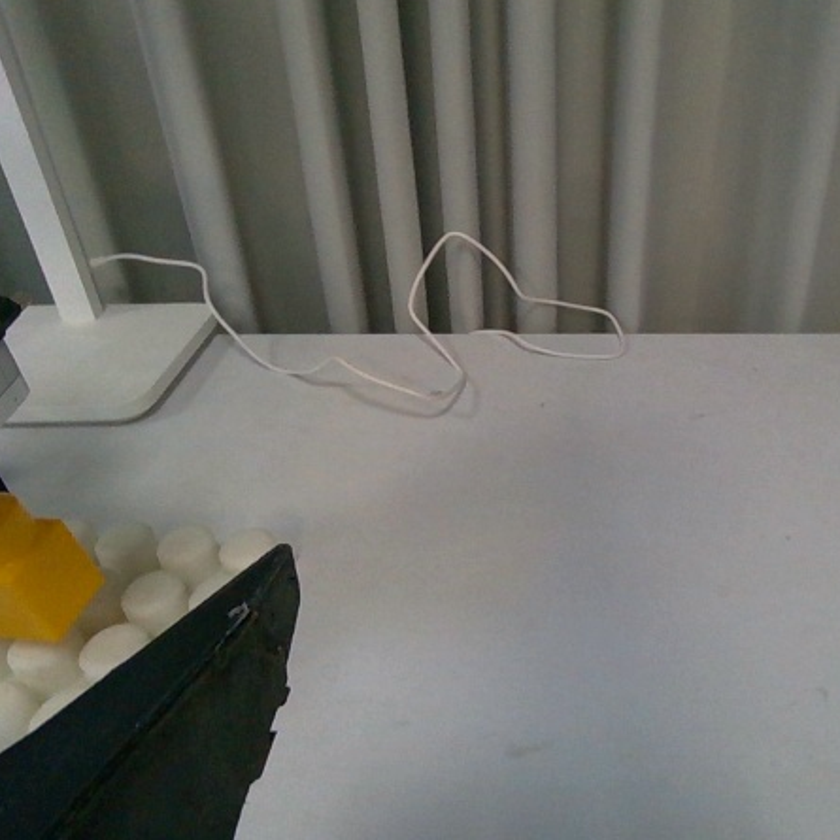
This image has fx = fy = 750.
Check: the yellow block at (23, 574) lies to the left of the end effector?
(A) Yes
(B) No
(A) Yes
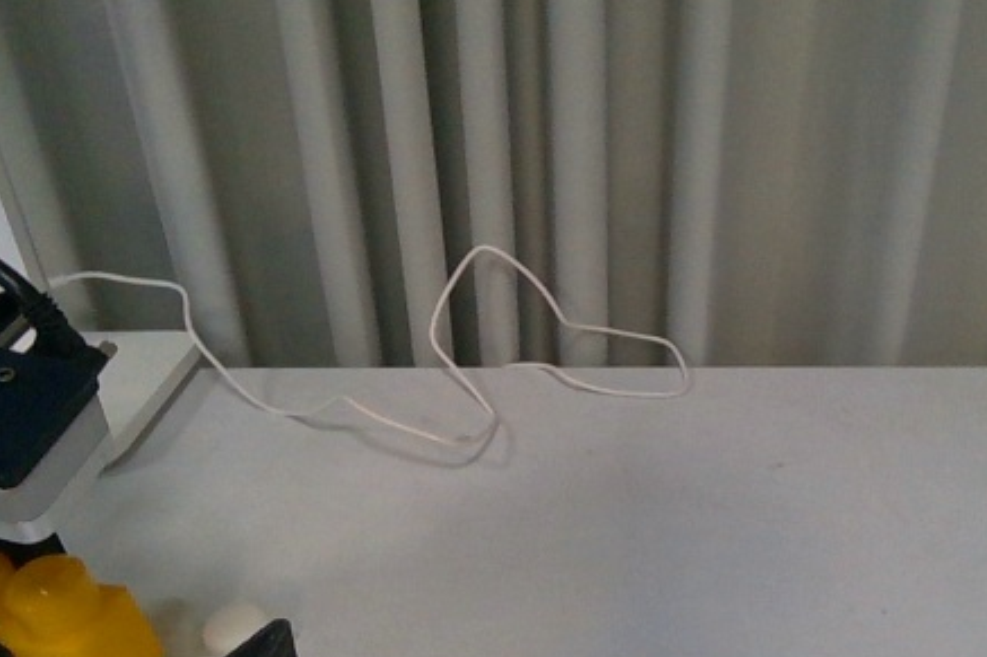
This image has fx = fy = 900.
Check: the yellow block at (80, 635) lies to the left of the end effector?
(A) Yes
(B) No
(A) Yes
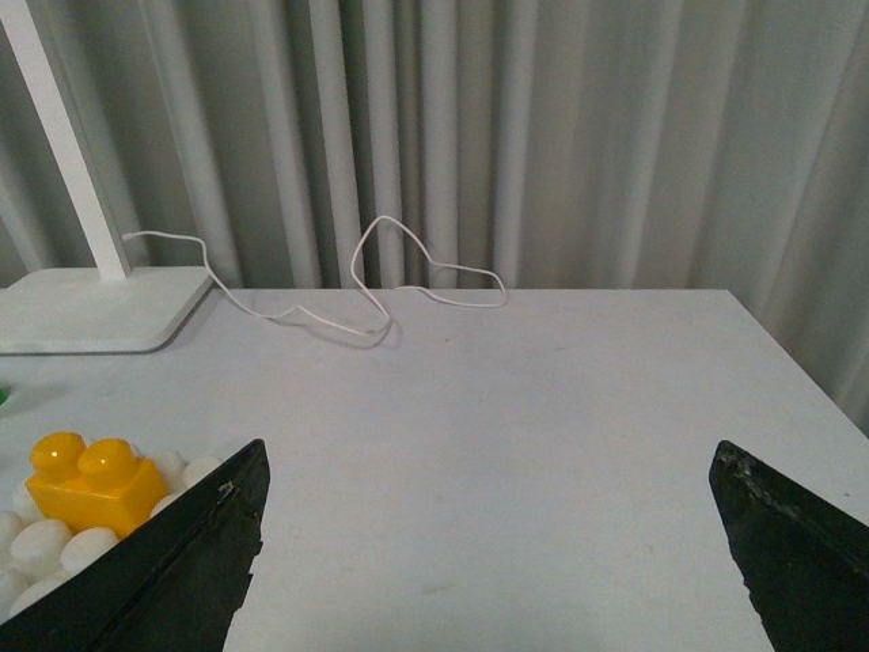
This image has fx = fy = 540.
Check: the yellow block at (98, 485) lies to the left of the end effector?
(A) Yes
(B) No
(A) Yes
